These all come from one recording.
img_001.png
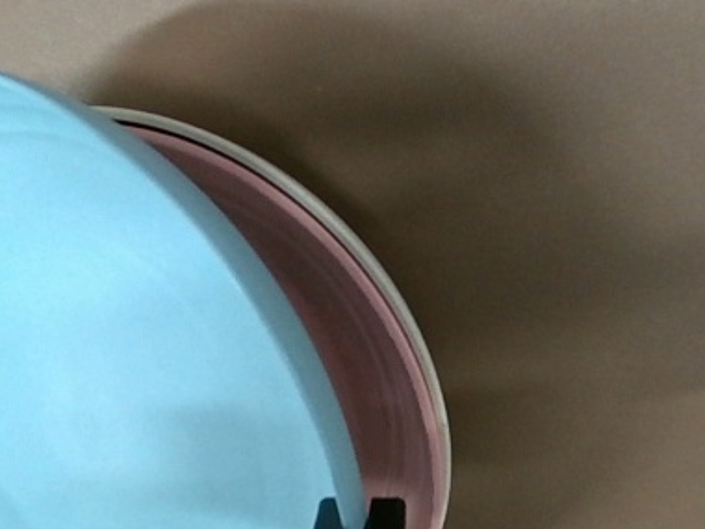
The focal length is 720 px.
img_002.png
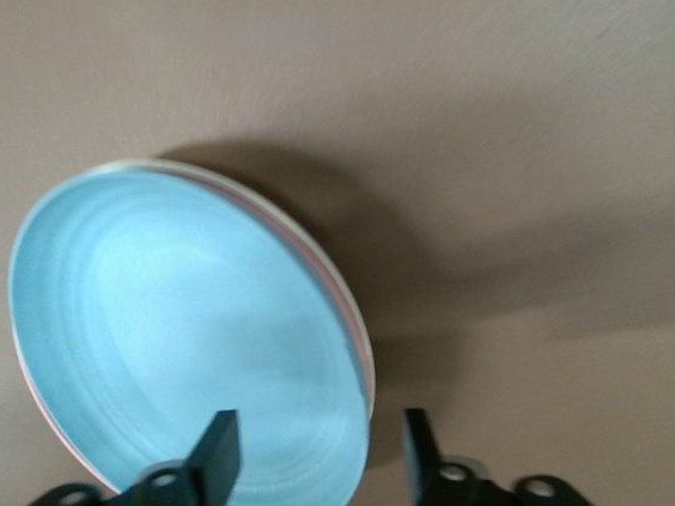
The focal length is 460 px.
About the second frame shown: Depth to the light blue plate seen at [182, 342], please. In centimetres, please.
24.2 cm
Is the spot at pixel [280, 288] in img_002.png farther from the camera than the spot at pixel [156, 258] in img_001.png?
yes
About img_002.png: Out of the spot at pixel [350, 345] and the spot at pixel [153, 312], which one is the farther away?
the spot at pixel [153, 312]
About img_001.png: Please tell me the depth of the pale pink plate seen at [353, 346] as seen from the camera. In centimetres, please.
19.8 cm
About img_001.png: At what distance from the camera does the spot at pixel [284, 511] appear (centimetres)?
18.3 cm
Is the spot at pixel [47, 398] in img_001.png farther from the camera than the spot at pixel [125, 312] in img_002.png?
no
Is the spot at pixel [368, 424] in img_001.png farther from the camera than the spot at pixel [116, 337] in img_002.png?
no
